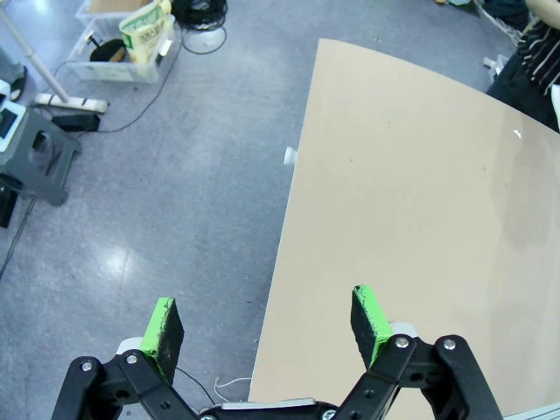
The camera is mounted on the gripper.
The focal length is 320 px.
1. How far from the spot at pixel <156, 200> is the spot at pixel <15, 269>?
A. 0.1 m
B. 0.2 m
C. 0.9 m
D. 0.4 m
C.
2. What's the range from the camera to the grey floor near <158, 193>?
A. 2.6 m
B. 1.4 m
B.
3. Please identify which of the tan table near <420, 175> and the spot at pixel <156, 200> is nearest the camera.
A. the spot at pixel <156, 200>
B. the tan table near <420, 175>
B.
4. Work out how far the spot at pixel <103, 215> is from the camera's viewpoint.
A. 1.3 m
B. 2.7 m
A.
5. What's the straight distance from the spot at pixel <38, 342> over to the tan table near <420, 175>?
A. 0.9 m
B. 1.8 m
B.
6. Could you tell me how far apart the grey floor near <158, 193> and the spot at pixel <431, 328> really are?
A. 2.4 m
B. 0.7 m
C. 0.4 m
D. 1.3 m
D.
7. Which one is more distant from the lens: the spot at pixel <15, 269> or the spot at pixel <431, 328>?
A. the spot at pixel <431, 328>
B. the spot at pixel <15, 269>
B.
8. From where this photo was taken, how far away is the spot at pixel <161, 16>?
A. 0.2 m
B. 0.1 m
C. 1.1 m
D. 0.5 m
C.
